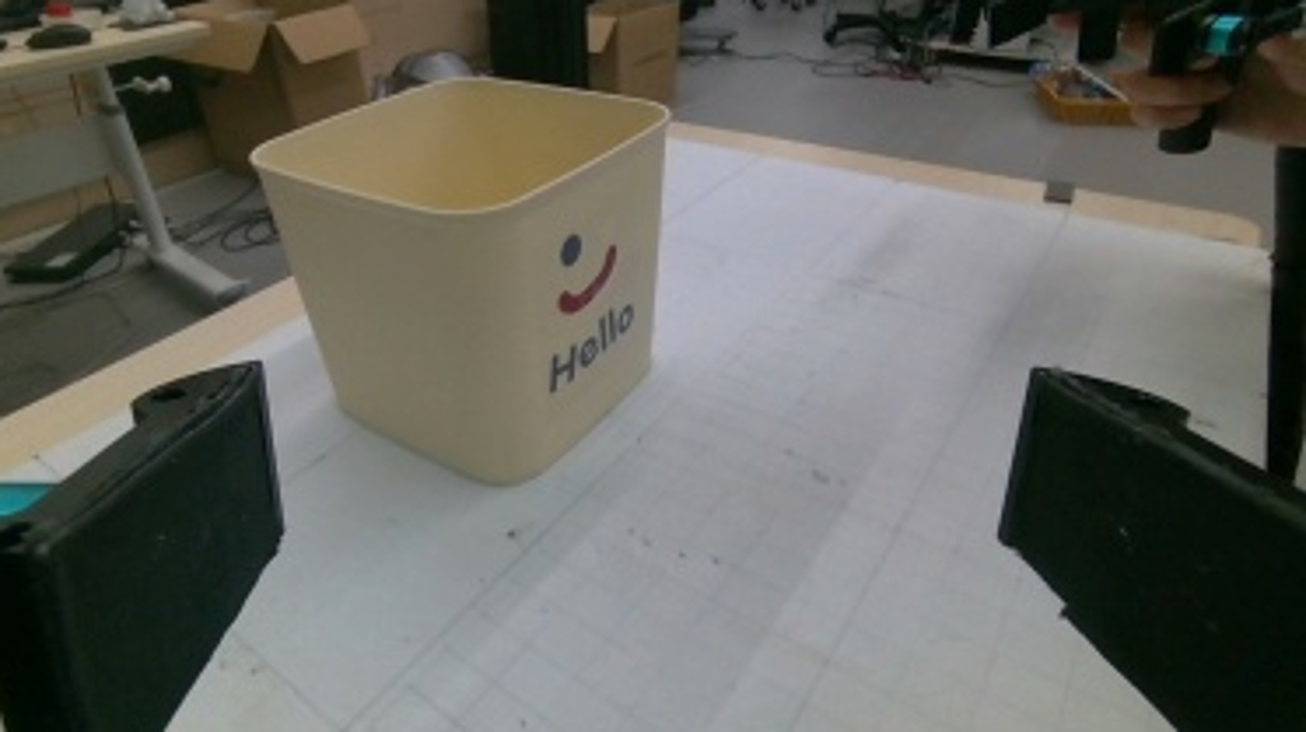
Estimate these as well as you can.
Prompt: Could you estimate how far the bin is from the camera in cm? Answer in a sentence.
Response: The bin is at a depth of 29.3 cm.

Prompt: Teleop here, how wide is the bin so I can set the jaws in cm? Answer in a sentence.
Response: The bin is roughly 17.6 cm across.

